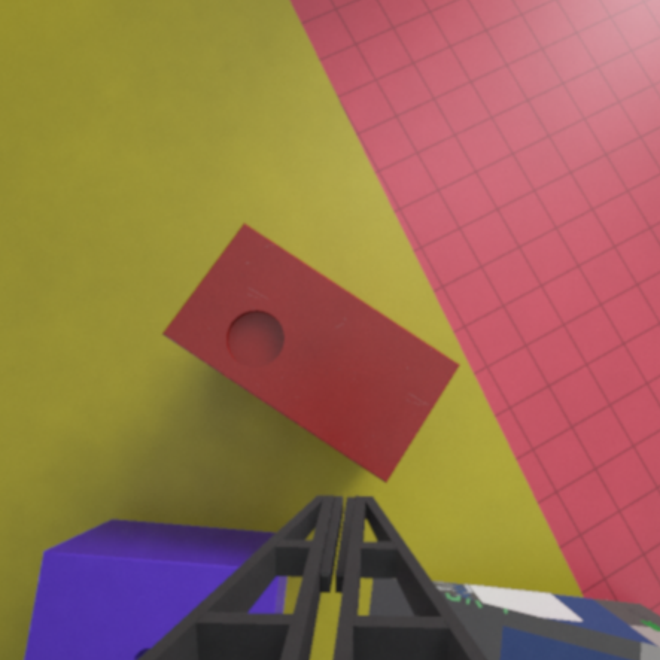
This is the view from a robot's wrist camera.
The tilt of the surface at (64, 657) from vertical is 90°.
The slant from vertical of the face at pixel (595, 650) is 61°.
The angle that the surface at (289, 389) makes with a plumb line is 90°.
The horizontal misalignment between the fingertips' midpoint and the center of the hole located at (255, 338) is 4.9 centimetres.
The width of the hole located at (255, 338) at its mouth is 1.7 centimetres.
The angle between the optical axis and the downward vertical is 8°.
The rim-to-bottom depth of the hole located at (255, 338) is 0.4 centimetres.
